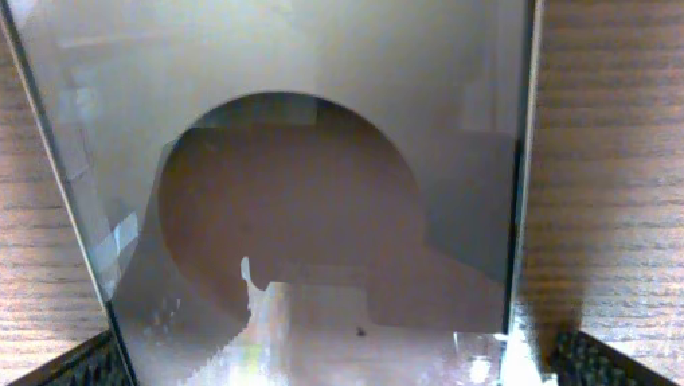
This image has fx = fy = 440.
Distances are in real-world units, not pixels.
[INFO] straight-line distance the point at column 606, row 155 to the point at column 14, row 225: 114 millimeters
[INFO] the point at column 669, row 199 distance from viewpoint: 79 millimeters
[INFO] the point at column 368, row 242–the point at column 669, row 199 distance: 57 millimeters
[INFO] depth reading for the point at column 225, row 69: 71 millimeters
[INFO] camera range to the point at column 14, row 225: 89 millimeters
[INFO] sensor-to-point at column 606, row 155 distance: 77 millimeters
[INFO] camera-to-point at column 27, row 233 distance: 89 millimeters
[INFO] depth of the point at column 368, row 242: 82 millimeters
